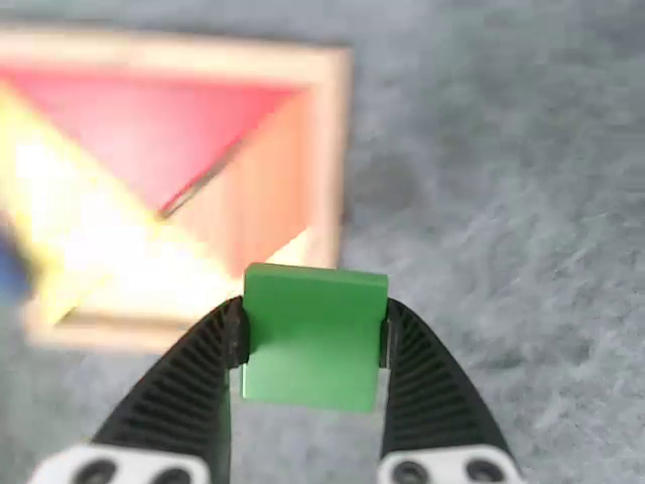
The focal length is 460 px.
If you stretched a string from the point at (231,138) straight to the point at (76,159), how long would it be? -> It's about 5.8 cm.
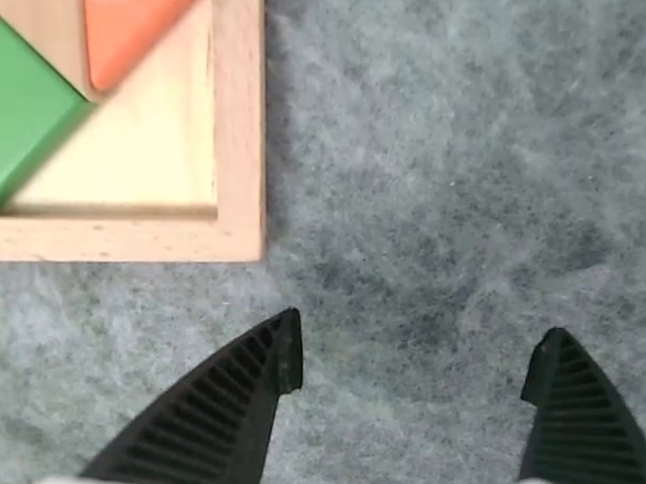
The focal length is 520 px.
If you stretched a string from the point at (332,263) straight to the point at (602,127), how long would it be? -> It's about 7.4 cm.
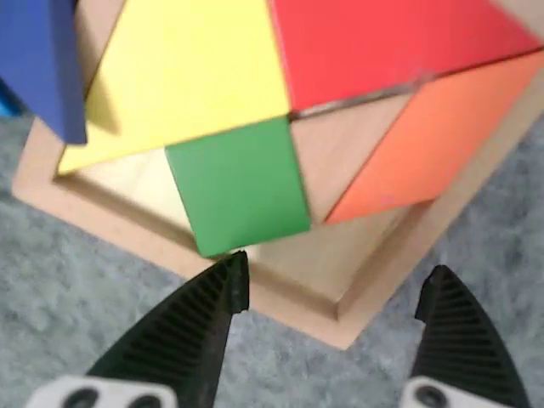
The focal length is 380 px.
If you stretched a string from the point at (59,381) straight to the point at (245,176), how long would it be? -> It's about 6.8 cm.
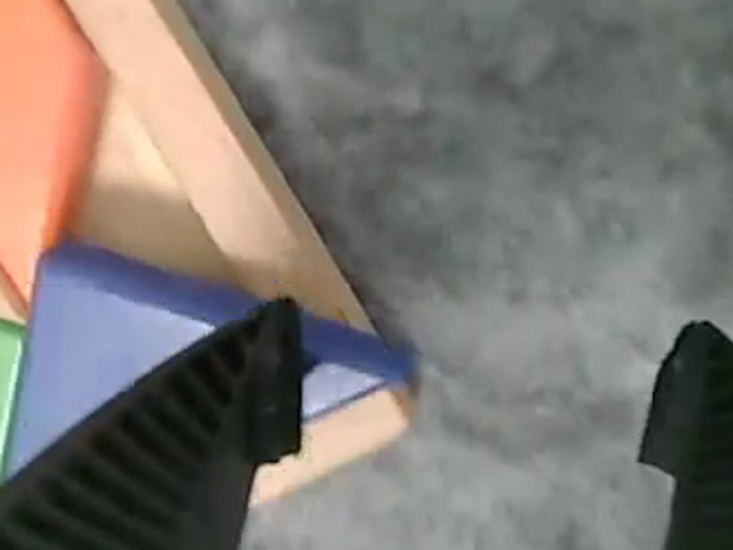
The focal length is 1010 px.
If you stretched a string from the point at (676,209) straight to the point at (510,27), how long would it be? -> It's about 3.2 cm.
